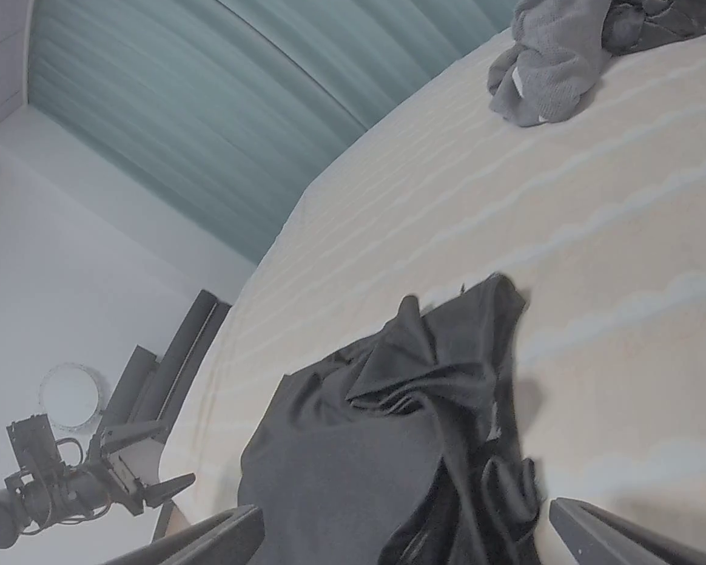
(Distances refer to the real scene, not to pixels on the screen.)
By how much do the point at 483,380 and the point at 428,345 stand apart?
0.179 feet

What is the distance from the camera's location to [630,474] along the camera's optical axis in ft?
0.256

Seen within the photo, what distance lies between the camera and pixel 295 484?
21.2 centimetres

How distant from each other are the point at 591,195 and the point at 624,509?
0.200 metres

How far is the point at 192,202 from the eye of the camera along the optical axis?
95.64 inches

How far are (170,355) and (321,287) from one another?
86.46 inches

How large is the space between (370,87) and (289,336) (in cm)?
146.8

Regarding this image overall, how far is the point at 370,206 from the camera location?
55.1cm

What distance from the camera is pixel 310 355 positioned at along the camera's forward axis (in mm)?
375

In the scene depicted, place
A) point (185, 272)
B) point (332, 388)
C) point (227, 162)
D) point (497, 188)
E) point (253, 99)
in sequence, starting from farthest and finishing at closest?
point (185, 272) > point (227, 162) > point (253, 99) > point (497, 188) > point (332, 388)

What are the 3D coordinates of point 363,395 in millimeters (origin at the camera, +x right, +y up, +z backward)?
(6, -78, -208)

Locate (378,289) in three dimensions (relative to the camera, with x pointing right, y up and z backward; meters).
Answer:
(0.027, -0.007, -0.340)

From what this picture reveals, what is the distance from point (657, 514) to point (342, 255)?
0.472 meters

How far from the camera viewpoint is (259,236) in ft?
8.415

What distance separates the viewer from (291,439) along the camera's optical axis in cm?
24.7

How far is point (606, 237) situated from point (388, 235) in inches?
10.84

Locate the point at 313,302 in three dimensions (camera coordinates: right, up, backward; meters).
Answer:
(-0.060, -0.029, -0.479)

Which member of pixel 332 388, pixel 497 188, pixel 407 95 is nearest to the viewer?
pixel 332 388

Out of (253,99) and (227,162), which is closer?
(253,99)

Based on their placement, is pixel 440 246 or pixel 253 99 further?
pixel 253 99

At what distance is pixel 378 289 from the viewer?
1.114ft

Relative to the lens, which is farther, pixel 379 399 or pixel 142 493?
pixel 142 493

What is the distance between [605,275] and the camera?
14.3 cm
